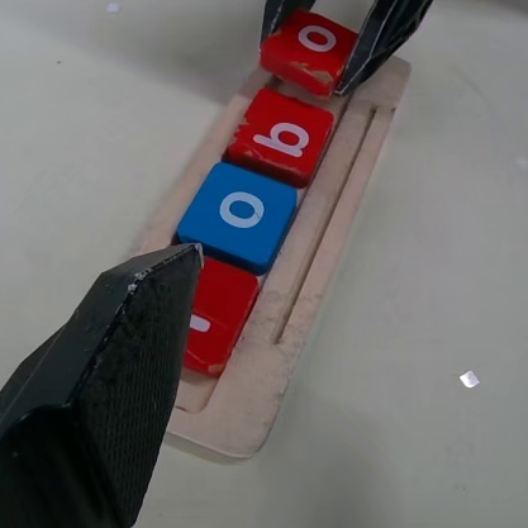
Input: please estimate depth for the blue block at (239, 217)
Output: ~16.2 cm.
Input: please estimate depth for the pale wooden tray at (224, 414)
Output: ~14.0 cm.
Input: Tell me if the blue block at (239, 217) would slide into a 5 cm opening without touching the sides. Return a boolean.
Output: True
